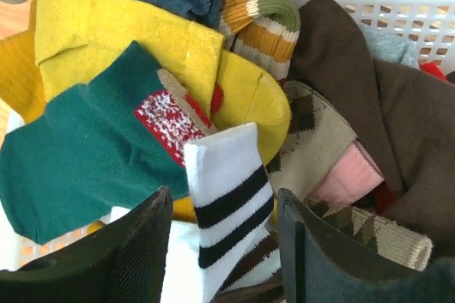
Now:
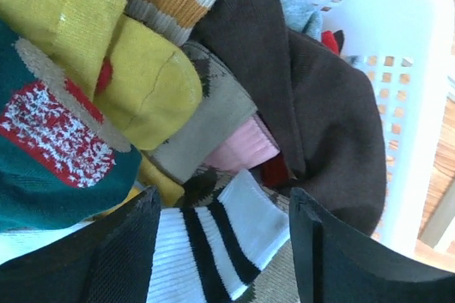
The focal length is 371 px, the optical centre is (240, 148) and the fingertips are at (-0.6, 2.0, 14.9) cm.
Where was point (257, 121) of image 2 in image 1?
[360, 148]
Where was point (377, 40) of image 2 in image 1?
out of view
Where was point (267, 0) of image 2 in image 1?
[350, 35]
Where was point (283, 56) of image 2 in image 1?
[370, 79]
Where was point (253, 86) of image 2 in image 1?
[349, 112]
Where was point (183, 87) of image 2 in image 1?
[272, 104]
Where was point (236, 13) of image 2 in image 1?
[325, 49]
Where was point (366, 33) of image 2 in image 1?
out of view
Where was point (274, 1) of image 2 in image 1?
[356, 34]
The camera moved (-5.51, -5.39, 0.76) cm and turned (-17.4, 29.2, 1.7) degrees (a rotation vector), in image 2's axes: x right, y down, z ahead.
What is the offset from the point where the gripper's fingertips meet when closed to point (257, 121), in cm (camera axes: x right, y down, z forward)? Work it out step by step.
Same point in image 1: (360, 148)
Lens distortion: small
With the camera's turn undone = (360, 148) rotated by (17.4, -29.2, -1.7) degrees = (164, 30)
Disparity in x = 164 − 257 = -93 px
Pixels from centre = 164 − 240 = -76 px
Depth = (focal length × move right − pixels from centre × move ahead) ÷ disparity = (371 × (-5.51) − (-76) × 0.76) ÷ (-93) = (-2044.21 − (-57.76)) ÷ (-93) = -1986.45 ÷ (-93) = 21.4 cm
Right of the camera = (x − centre x) × depth ÷ focal length = (257 − 240) × 21.4 ÷ 371 = 1.0 cm
Down from the camera = (y − centre y) × depth ÷ focal length = (121 − 148) × 21.4 ÷ 371 = -1.6 cm
From the fingertips = (right, down, depth) − fingertips = (1.0, -1.6, 21.4) − (-0.6, 2.0, 14.9) = (1.6, -3.6, 6.5) cm
Between the fingers? no
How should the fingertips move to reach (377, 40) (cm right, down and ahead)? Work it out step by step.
Same point in image 1: out of view, so can't triangulate
Depth by eye ≈ 23.8 cm
Right of the camera = (x − centre x) × depth ÷ focal length = (377 − 240) × 23.8 ÷ 371 = 8.8 cm
Down from the camera = (y − centre y) × depth ÷ focal length = (40 − 148) × 23.8 ÷ 371 = -6.9 cm
From the fingertips = (right, down, depth) − fingertips = (8.8, -6.9, 23.8) − (-0.6, 2.0, 14.9) = (9.4, -8.9, 8.9) cm
Between the fingers? no
